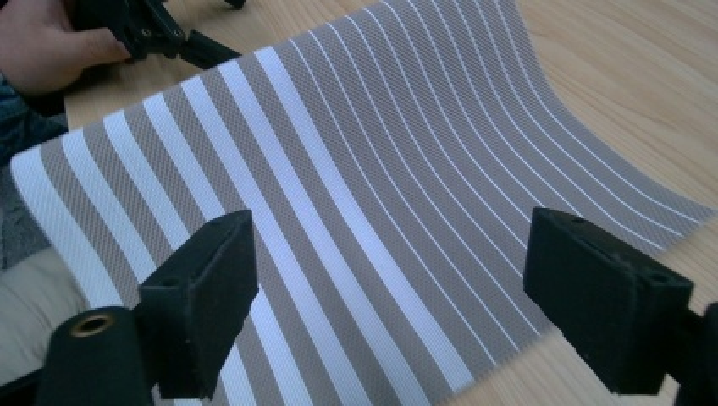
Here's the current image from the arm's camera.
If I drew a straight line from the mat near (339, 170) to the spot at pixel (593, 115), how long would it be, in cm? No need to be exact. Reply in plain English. The distance separating the mat near (339, 170) and the spot at pixel (593, 115) is roughly 17 cm.
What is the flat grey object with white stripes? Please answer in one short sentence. It is a woven placemat.
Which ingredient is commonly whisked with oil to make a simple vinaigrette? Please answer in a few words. Vinegar.
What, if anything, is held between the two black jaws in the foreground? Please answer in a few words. Nothing is held between them.
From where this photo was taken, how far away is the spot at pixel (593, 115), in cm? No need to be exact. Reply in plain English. From the look of it, the spot at pixel (593, 115) is 24 cm from the camera.
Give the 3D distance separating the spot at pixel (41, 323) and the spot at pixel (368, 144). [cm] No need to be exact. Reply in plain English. A straight line from the spot at pixel (41, 323) to the spot at pixel (368, 144) would be 27 cm long.
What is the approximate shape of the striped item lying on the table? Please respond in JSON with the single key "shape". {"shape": "rectangular"}
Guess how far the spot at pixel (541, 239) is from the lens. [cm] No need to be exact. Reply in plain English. The scene depth at the spot at pixel (541, 239) is 9 cm.
